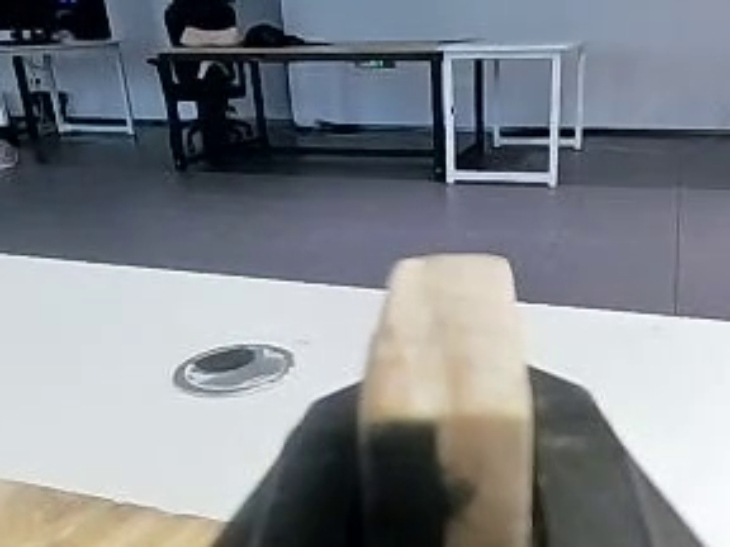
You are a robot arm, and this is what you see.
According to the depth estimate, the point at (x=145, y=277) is 18.3 inches from the camera.
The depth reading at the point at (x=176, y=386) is 13.4 inches.
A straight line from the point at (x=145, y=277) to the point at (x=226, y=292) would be 2.5 inches long.
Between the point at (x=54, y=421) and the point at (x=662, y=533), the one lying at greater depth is the point at (x=54, y=421).
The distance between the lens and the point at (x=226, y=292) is 16.8 inches.
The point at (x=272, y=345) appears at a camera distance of 14.3 inches.
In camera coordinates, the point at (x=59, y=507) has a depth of 8.8 inches.
